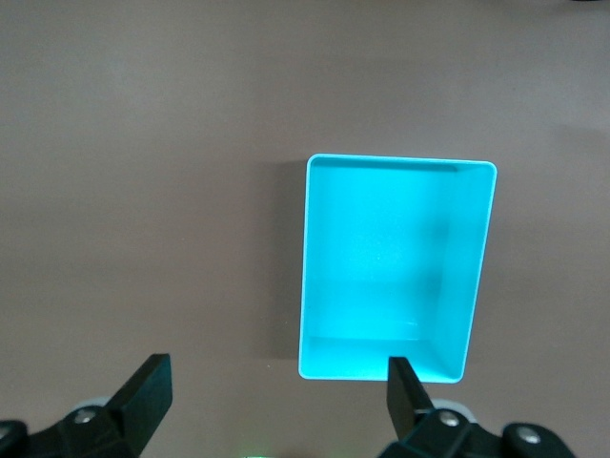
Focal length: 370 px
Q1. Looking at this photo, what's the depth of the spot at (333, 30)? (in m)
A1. 0.517

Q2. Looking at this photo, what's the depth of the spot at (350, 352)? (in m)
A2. 0.590

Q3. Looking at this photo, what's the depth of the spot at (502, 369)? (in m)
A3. 0.639

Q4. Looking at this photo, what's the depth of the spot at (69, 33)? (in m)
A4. 0.517

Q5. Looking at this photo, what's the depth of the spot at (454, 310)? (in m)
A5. 0.555

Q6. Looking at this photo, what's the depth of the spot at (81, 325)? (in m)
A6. 0.619

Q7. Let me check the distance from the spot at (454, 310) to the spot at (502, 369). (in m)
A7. 0.190

